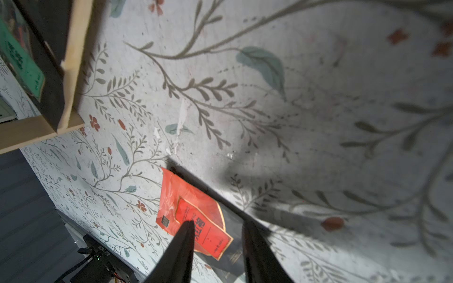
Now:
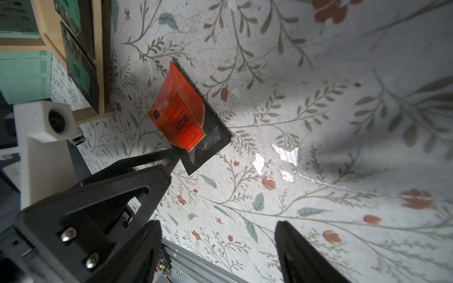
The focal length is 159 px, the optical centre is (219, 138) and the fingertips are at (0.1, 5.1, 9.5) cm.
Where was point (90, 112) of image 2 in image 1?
[41, 125]
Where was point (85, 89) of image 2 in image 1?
[33, 90]
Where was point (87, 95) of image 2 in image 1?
[37, 100]
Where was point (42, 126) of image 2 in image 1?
out of view
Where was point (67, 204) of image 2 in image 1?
out of view
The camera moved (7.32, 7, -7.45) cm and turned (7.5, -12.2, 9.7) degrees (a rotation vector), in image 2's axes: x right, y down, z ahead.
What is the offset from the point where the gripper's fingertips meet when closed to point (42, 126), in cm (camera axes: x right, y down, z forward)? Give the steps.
In image 1: out of view, so can't triangulate
Estimated depth ~ 13.0 cm
Right of the camera = (x - centre x) * depth / focal length = (42 - 219) * 13.0 / 159 = -14.5 cm
Down from the camera = (y - centre y) * depth / focal length = (126 - 138) * 13.0 / 159 = -1.0 cm
Offset = (right, down, depth) - fingertips = (-14.5, -1.0, 13.0) - (0.1, 5.1, 9.5) = (-14.6, -6.1, 3.5) cm
Between the fingers? no
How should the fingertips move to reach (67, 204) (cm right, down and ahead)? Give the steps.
In image 1: out of view, so can't triangulate
Estimated depth ~ 10.1 cm
Right of the camera ~ -9.7 cm
Down from the camera ~ 3.9 cm
Offset = (right, down, depth) - fingertips = (-9.7, 3.9, 10.1) - (0.1, 5.1, 9.5) = (-9.8, -1.2, 0.6) cm
Between the fingers? no
